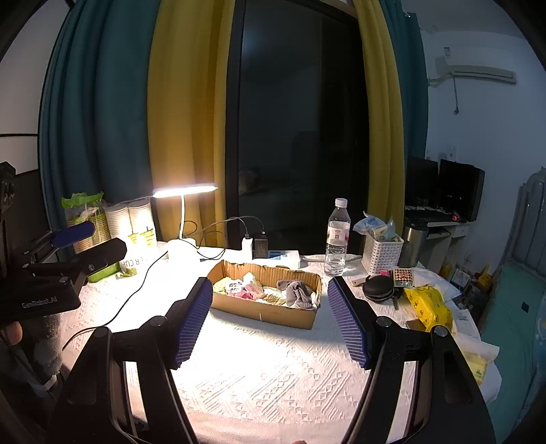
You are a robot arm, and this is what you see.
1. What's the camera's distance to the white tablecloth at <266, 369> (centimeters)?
31.1 cm or so.
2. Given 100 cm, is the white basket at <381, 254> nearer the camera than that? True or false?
true
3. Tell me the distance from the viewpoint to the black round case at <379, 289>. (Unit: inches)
The depth is 17.9 in.
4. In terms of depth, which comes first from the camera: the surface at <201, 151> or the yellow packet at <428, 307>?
the yellow packet at <428, 307>
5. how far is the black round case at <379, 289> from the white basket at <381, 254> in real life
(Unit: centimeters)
I'd say 12.8 cm.
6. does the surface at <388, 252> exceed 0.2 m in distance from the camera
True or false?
true
